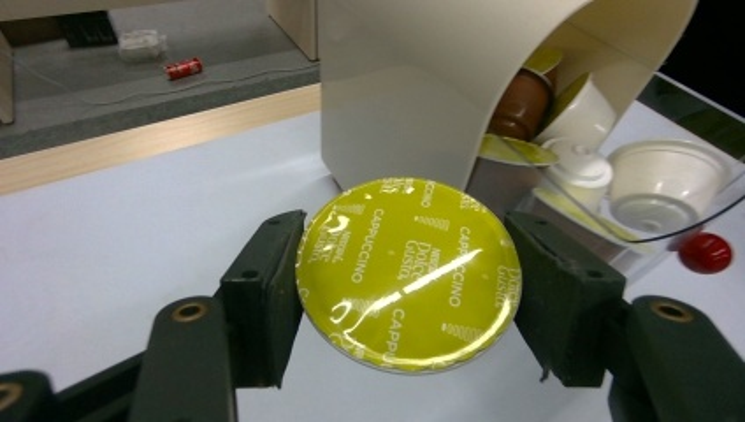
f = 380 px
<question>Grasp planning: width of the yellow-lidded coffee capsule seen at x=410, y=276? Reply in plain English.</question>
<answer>Side to side, the width of the yellow-lidded coffee capsule seen at x=410, y=276 is about 47 millimeters.</answer>
